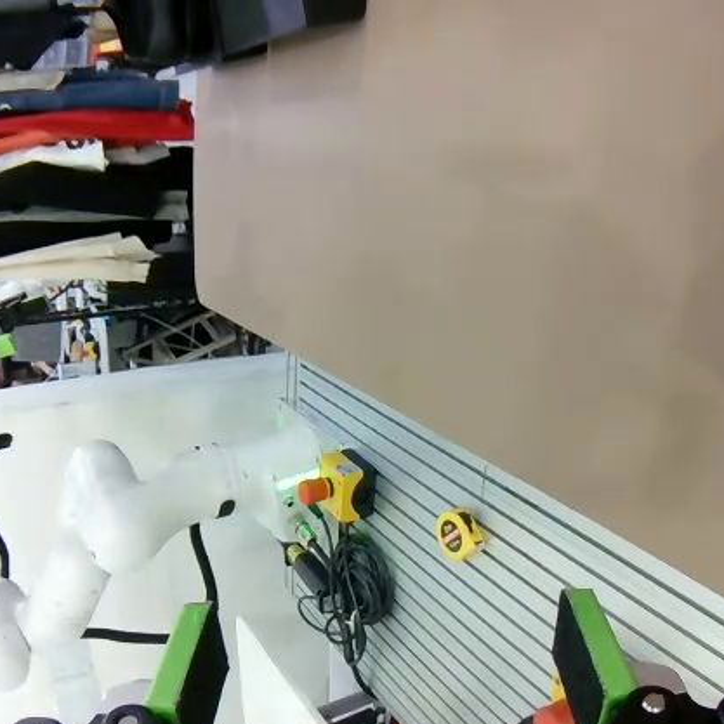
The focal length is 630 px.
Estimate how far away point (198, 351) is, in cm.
365.7
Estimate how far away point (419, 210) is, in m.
0.50
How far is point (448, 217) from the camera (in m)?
0.47
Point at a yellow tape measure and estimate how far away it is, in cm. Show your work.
Pixel: (460, 537)
Opposite edges: (448, 512), (470, 556)
Apparent size = √((470 − 448)² + (556 − 512)²) = 49 px
True size ≈ 5.7 cm
Distance from the camera = focal length × true size / apparent size = 630 × 5.7 / 49 = 73.3 cm
